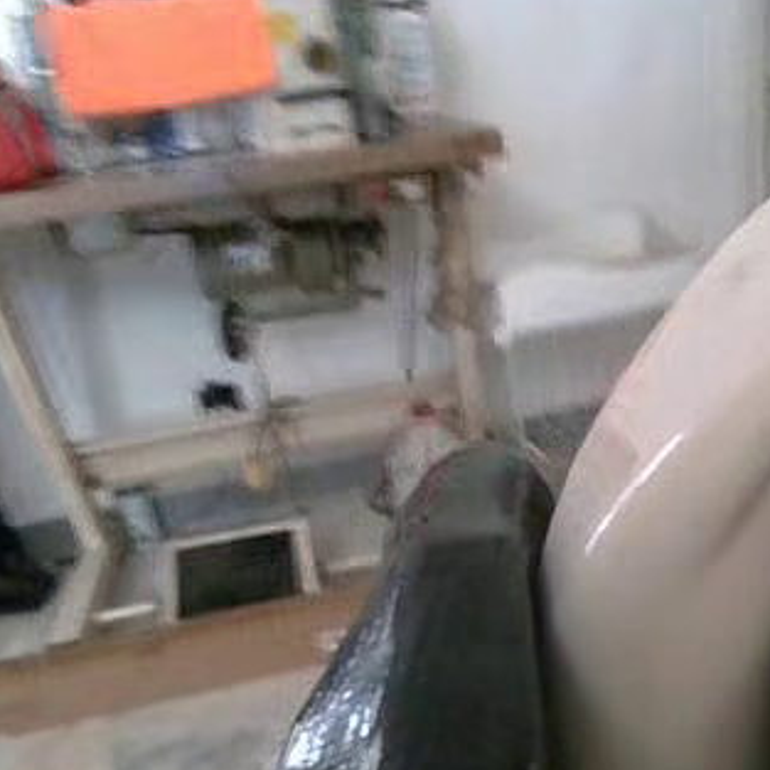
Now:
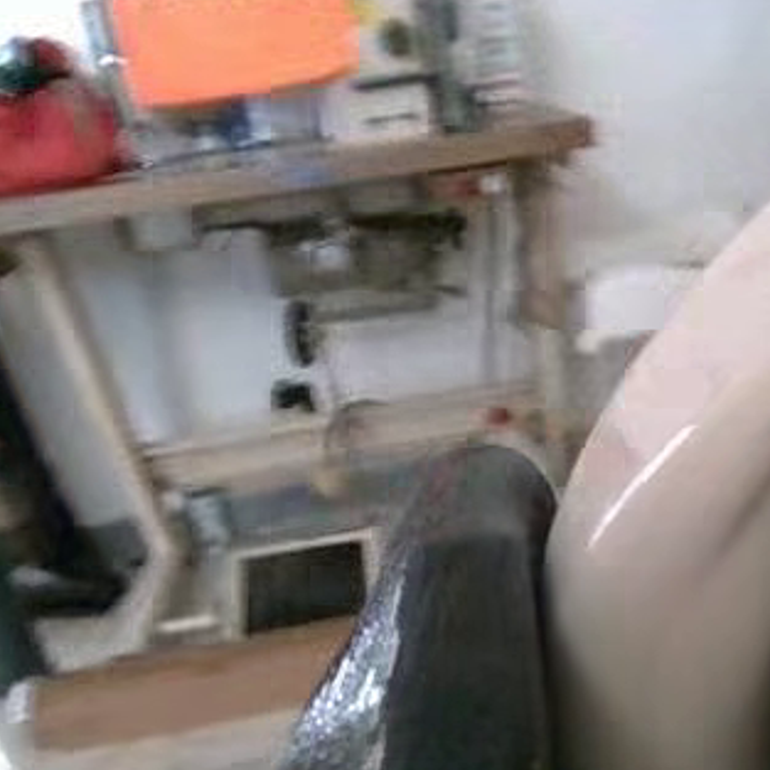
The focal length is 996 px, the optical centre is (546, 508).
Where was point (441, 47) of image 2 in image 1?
[360, 64]
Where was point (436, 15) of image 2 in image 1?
[354, 34]
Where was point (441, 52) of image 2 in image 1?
[360, 68]
